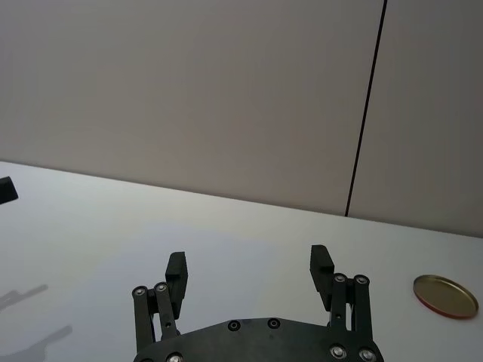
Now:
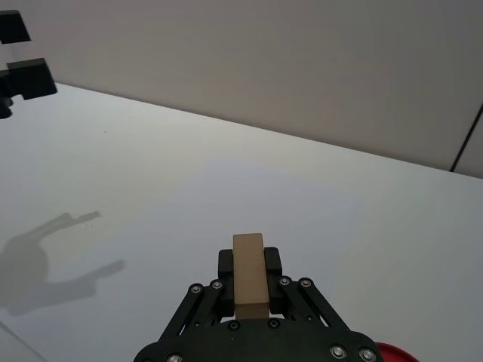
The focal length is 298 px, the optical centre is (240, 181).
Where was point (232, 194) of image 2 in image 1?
[167, 254]
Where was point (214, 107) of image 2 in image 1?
[150, 177]
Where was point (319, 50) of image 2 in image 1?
[230, 130]
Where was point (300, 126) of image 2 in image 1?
[224, 188]
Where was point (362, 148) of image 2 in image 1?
[275, 203]
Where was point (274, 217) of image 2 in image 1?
[201, 270]
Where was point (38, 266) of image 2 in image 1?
out of view
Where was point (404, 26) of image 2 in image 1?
[287, 114]
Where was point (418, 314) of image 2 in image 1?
hidden
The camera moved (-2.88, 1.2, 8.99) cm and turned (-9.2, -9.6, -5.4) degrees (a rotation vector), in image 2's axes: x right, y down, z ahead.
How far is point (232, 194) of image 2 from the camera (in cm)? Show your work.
Match in image 1: (167, 254)
Lens distortion: small
Without the rotation = (167, 254) rotated by (9.2, 9.6, 5.4) degrees = (215, 199)
Parallax in x = 215 - 232 = -17 px
Pixels from centre = 215 - 240 = -25 px
Depth = (focal length * move right - pixels from centre * move ahead) / parallax = (298 * (-2.88) - (-25) * 8.99) / (-17) = (-858.24 - (-224.75)) / (-17) = -633.49 / (-17) = 37.3 cm
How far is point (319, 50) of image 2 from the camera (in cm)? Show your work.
Match in image 1: (230, 130)
Lens distortion: small
Without the rotation = (230, 130) rotated by (9.2, 9.6, 5.4) degrees = (288, 80)
Parallax in x = 288 - 319 = -31 px
Pixels from centre = 288 - 240 = 48 px
Depth = (focal length * move right - pixels from centre * move ahead) / parallax = (298 * (-2.88) - 48 * 8.99) / (-31) = (-858.24 - 431.52) / (-31) = -1289.76 / (-31) = 41.6 cm
